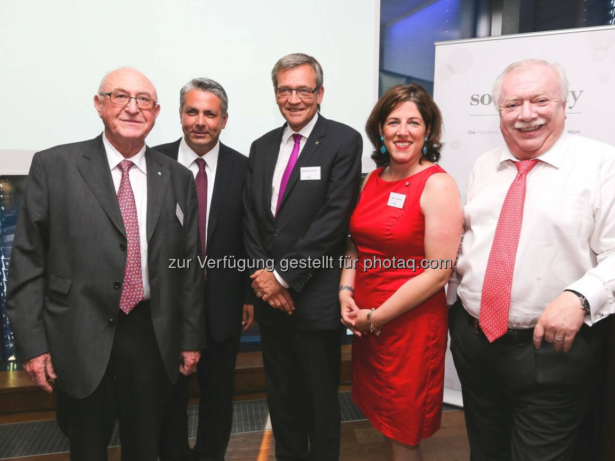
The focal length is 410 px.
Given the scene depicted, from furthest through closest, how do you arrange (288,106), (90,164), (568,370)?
(288,106)
(90,164)
(568,370)

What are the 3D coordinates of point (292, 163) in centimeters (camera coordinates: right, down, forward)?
(-6, -29, 175)

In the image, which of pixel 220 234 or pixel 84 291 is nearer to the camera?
pixel 84 291

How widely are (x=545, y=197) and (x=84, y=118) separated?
96.6 inches

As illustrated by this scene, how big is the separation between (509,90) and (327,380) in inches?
52.5

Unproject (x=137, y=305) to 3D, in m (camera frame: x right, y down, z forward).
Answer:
(-0.62, 0.27, 1.50)

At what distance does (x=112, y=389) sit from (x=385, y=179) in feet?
4.31

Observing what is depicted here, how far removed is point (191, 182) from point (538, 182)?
1.28m

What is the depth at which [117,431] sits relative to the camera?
8.41 feet

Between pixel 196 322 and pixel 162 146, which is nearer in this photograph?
pixel 196 322

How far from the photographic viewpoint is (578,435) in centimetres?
138

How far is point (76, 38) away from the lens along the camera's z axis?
2.32m

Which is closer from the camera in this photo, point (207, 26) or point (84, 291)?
point (84, 291)

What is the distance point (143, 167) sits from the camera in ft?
5.01

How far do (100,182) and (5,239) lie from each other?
6.72ft

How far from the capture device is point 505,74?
1324mm

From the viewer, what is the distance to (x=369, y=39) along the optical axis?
2.60 m

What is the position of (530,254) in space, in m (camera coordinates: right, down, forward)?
(0.69, 0.07, 1.25)

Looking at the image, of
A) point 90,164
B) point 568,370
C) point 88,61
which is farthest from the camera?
point 88,61

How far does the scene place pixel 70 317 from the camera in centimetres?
139

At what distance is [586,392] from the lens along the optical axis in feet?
4.08

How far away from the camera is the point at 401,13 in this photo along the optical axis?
3.08 metres

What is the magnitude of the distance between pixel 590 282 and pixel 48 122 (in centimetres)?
275
